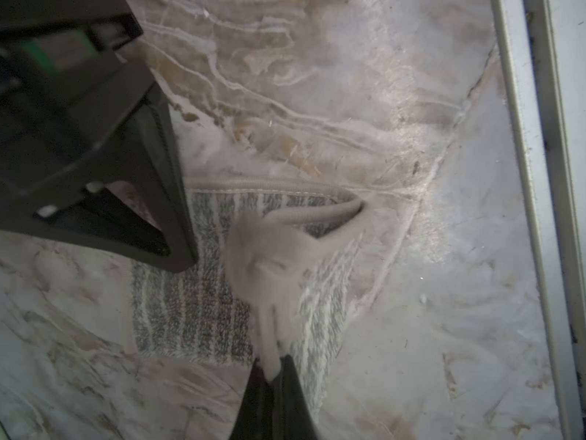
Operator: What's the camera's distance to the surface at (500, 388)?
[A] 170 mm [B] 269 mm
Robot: A
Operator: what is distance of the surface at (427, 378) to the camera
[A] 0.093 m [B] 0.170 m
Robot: B
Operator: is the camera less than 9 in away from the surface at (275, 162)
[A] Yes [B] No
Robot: A
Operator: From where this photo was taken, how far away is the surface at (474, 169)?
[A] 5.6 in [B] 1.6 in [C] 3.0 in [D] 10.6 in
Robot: A
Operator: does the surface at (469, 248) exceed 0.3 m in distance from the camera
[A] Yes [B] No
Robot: B
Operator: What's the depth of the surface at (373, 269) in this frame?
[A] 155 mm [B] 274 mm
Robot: A
